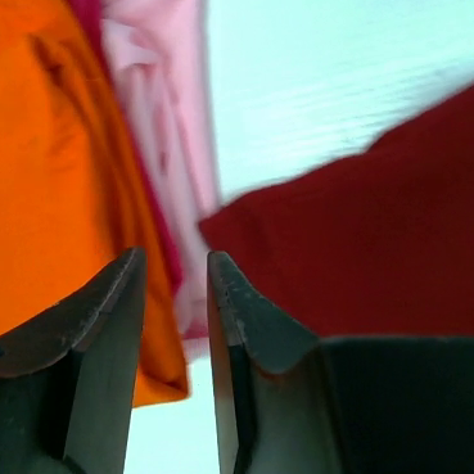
Question: Where would you grab the pink cloth at [152, 27], its right or left side, to pull it in toward the middle of the image?
Answer: right

Question: Suppose the robot wants the pink cloth at [152, 27] dead centre in its view. Should it rotate the camera left or right?
Answer: left

